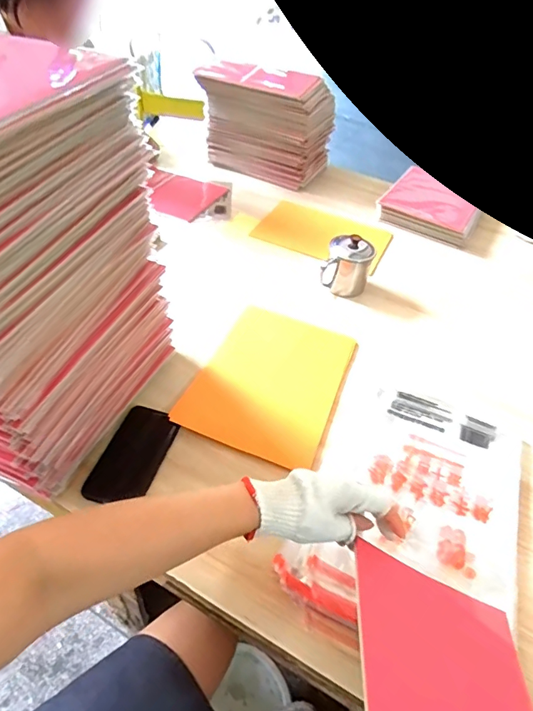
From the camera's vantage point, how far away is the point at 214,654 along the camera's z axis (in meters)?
0.567

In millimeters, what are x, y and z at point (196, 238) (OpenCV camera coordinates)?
(-157, -263, 1028)

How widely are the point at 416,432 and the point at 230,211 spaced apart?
71.8cm

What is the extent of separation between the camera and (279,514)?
427 mm

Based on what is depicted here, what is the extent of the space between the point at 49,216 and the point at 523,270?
1.038m

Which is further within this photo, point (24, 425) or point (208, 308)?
point (208, 308)

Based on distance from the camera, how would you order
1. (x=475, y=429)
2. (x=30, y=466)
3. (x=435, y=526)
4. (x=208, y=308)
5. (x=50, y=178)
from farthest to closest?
(x=208, y=308) > (x=475, y=429) > (x=435, y=526) > (x=30, y=466) > (x=50, y=178)

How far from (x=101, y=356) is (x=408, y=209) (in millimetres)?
888

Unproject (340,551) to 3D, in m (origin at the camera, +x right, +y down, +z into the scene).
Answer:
(0.086, 0.227, 0.529)

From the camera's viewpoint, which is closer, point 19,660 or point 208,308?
point 208,308

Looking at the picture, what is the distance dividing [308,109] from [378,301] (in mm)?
546

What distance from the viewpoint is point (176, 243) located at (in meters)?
0.997

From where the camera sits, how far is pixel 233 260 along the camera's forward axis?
3.335 feet

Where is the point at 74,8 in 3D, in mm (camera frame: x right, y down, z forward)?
(-459, -827, 1091)

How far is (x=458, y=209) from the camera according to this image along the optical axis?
1.098m

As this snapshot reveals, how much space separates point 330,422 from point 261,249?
1.697 ft

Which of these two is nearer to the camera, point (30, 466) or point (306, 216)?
point (30, 466)

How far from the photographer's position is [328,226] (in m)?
1.085

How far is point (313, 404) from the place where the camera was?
696mm

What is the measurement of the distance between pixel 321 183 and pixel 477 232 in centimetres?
43.1

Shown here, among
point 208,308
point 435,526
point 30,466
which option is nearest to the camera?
point 30,466

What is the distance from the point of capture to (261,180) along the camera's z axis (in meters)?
1.253

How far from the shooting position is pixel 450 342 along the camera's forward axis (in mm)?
888
